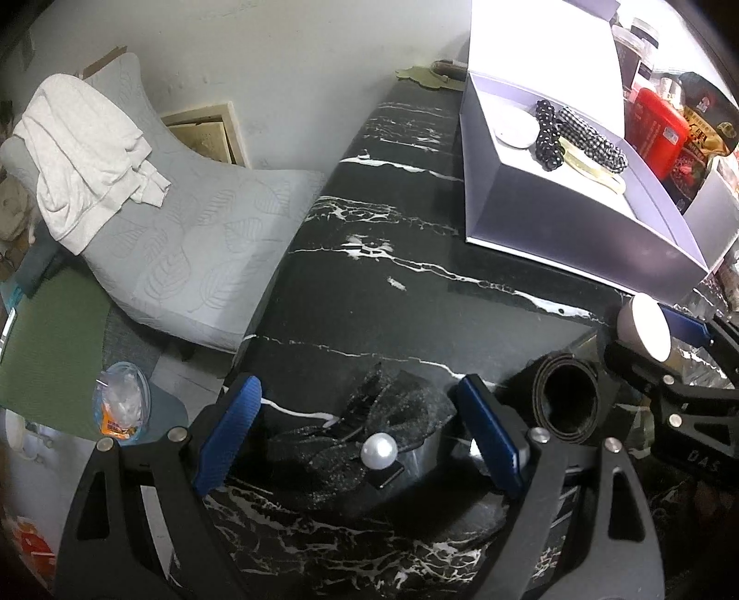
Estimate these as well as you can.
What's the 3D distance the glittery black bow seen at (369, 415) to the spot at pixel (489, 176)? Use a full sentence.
Measured point to point, the glittery black bow seen at (369, 415) and the spot at pixel (489, 176) are 0.129 meters apart.
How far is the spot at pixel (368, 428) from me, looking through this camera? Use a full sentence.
The camera sees the spot at pixel (368, 428) at a depth of 0.080 meters.
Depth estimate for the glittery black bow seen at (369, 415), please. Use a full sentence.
Looking through the camera, the glittery black bow seen at (369, 415) is about 0.083 meters away.
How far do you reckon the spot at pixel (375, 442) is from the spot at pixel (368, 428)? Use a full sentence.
Going straight from the spot at pixel (375, 442) to the spot at pixel (368, 428) covers 0.008 meters.
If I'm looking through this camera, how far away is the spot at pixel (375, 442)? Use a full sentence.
The camera is separated from the spot at pixel (375, 442) by 0.073 meters.
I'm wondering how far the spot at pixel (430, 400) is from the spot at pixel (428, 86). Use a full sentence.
A straight line from the spot at pixel (428, 86) to the spot at pixel (430, 400) would be 0.424 meters long.
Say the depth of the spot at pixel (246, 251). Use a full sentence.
The spot at pixel (246, 251) sits 0.519 meters from the camera.
